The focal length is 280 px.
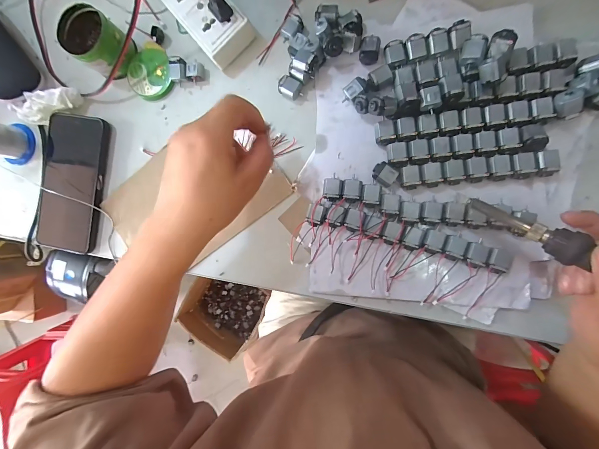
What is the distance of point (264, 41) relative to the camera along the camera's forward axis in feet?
1.030

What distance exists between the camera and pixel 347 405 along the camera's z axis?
0.218 metres

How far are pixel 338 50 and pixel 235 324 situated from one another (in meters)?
0.926

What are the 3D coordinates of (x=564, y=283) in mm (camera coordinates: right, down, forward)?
(194, 43, 206)

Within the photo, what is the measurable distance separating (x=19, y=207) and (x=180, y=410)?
358mm

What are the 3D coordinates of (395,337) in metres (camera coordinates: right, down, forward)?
(0.124, 0.146, 0.361)

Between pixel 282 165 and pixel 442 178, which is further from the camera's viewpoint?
pixel 282 165

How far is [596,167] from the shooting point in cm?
26.0

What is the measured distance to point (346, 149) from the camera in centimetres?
29.5

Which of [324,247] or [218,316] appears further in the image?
[218,316]

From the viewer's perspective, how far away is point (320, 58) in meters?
0.282

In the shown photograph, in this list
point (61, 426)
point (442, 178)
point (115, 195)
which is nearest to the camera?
point (61, 426)

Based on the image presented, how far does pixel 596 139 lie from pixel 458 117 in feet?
0.419

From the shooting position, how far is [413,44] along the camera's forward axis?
10.46 inches

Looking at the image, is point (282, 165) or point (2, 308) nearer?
point (282, 165)

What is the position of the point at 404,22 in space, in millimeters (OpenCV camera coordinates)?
(105, -203, 281)

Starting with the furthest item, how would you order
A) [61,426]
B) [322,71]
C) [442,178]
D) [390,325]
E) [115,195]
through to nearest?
[390,325], [115,195], [322,71], [442,178], [61,426]

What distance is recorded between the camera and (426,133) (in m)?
0.267

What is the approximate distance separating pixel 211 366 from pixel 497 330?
116.0cm

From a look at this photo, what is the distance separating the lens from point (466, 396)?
23.0 cm

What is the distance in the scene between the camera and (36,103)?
1.086 ft

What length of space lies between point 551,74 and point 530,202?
0.115m

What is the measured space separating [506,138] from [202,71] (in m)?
0.320
